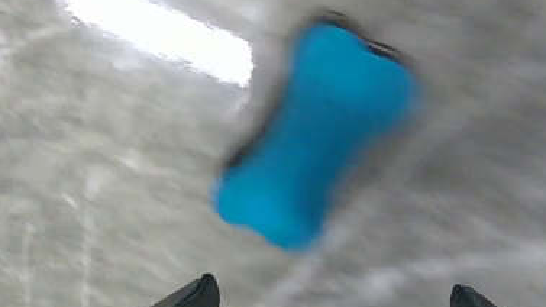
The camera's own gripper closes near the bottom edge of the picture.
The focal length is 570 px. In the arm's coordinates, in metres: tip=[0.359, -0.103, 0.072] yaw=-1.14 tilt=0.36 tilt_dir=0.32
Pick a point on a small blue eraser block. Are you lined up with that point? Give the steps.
Small blue eraser block: pixel (349, 90)
Spot straight below the gripper: (333, 219)
Offset right in the picture ≈ 0.005 m
Offset up in the picture ≈ 0.043 m
Picture right, in the arm's axes = (cos(yaw), sin(yaw)) = (cos(-1.14), sin(-1.14)) = (0.418, -0.909)
Picture up, in the arm's axes = (-sin(yaw), cos(yaw)) = (0.909, 0.418)
Move = offset right · picture right + offset up · picture up = 0.005 · (0.418, -0.909) + 0.043 · (0.909, 0.418) = (0.041, 0.013) m
Target = tip + move = (0.359, -0.103) + (0.041, 0.013) = (0.400, -0.090) m
Distance to move = √(0.041² + 0.013²) = 0.043 m
Lined up (within 0.02 m)? 0.043 ≥ 0.02, so no
